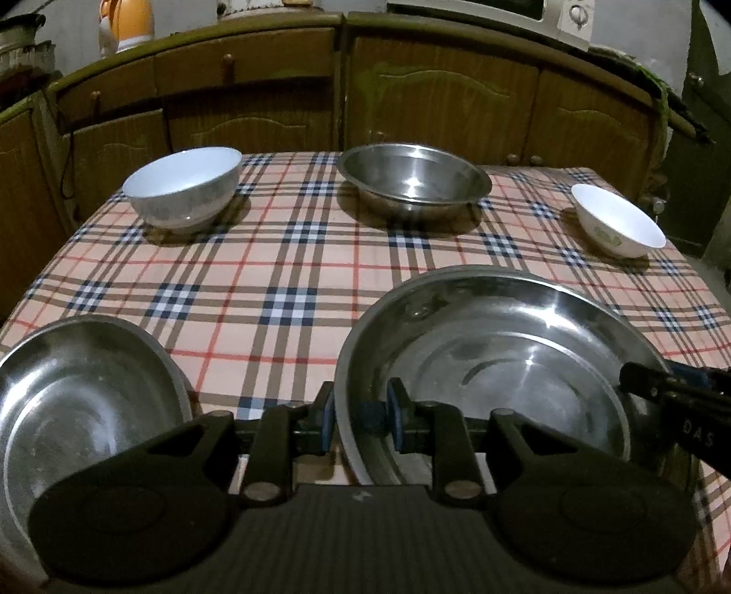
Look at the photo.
Input: Quick sanity check: point column 537, row 559 more than 80 millimeters out from the camera? Yes or no?
Output: No
Input: Compare the depth of point column 590, row 531 and point column 465, row 306; which is closer to the camera?
Output: Point column 590, row 531
Input: Now find how far point column 537, row 559 is from point column 462, row 214.
Output: 376 millimeters
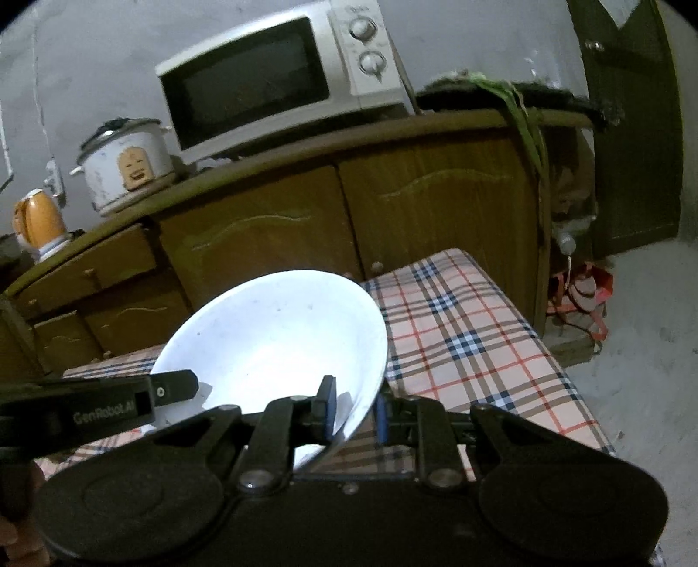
Input: Quick sanity check: point column 301, row 213 more than 1000 millimeters out from the camera? Yes or no?
Output: No
Input: Compare the depth of point column 265, row 175 and point column 176, row 397; which is closer to the camera?
Output: Point column 176, row 397
Input: Now find how far point column 604, row 149 is from point column 285, row 85.
Output: 1225 millimeters
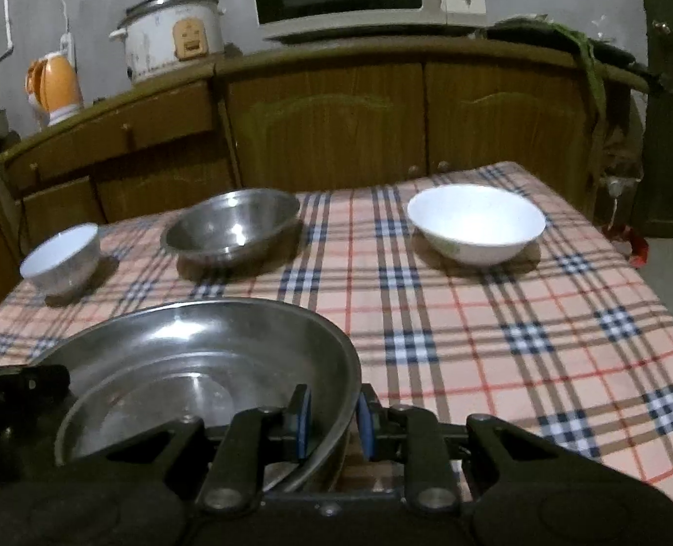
Input: Quick sanity check: point column 294, row 98 more than 1000 millimeters out from the camera? Yes or no?
Output: No
Input: Compare the depth of point column 492, row 438 and point column 159, row 378; which is closer to the camera?
Output: Point column 492, row 438
Input: Now find how far point column 288, row 371 is from point column 348, row 224.
Output: 301 millimeters
